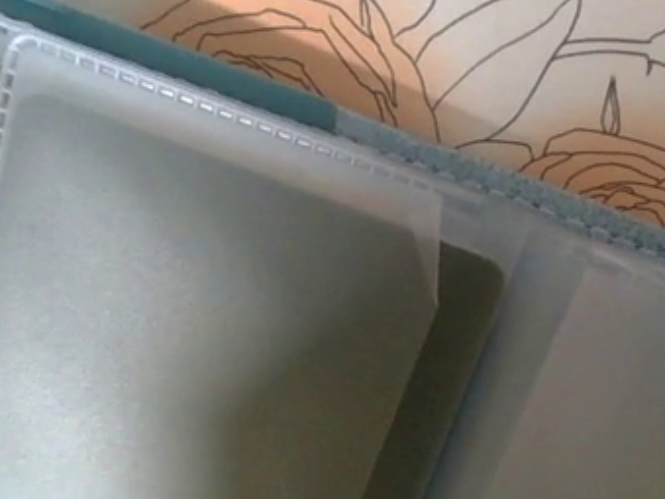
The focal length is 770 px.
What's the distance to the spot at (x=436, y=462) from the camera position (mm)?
83 mm, roughly.
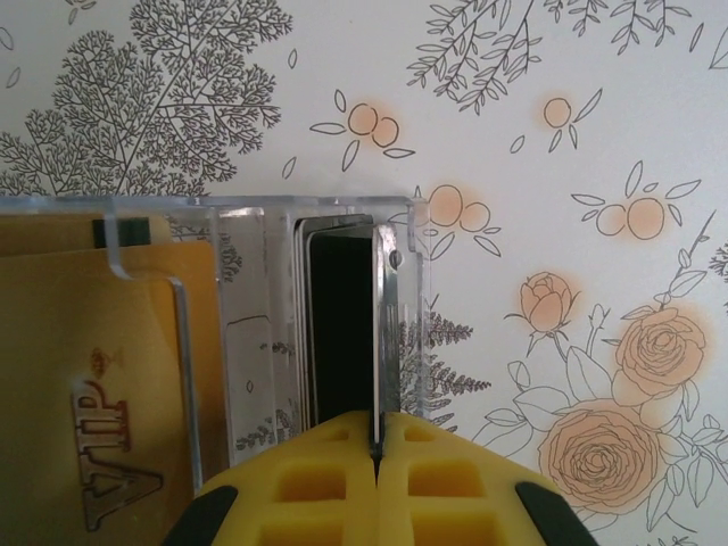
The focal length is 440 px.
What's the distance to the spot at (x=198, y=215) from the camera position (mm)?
147 mm, roughly.
